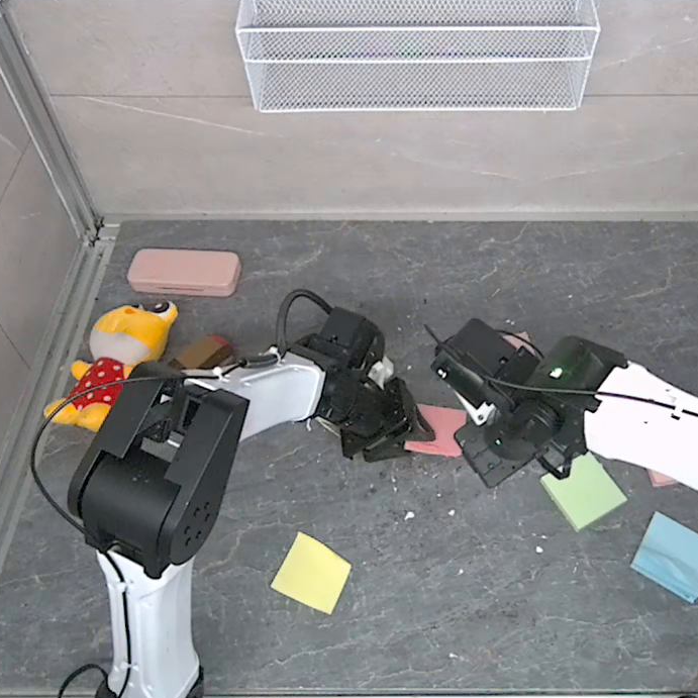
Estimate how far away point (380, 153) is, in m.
1.168
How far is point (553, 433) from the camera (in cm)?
56.8
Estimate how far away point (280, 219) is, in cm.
123.7
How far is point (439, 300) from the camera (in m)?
1.130
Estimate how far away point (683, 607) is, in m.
0.845
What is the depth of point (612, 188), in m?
1.243
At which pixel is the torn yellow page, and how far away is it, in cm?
(311, 573), 86.7 cm
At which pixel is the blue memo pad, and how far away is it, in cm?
(680, 559), 86.6 cm
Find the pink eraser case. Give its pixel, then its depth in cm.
(210, 273), 112.6 cm
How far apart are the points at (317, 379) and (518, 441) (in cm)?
20.5
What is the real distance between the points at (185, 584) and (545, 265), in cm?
75.3
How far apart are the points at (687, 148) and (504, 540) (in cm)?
67.9
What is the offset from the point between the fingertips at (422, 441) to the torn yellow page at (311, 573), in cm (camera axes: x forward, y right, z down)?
-8.9, -13.3, 13.5
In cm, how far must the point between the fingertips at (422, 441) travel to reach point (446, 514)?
9.7
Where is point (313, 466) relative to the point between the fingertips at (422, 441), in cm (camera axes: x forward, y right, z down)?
-0.3, -14.1, 3.1
